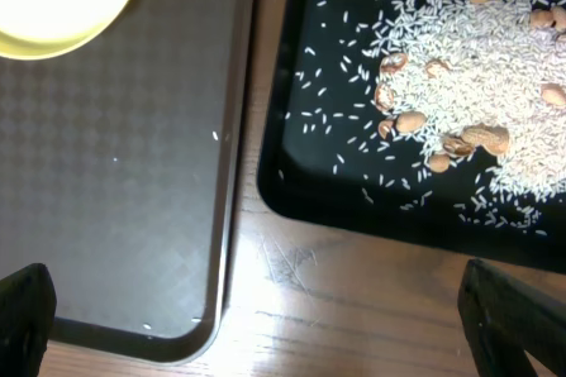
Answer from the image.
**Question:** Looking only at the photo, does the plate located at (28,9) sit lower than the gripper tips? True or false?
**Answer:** false

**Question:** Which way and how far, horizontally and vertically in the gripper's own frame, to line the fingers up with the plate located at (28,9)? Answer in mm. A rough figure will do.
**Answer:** 164 millimetres left / 39 millimetres up

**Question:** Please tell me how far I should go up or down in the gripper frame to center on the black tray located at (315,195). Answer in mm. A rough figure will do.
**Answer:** 81 millimetres down

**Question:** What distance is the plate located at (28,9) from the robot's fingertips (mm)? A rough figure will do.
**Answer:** about 296 millimetres

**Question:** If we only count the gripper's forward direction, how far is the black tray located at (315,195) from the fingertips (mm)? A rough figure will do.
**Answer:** about 179 millimetres

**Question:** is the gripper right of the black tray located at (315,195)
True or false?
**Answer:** false

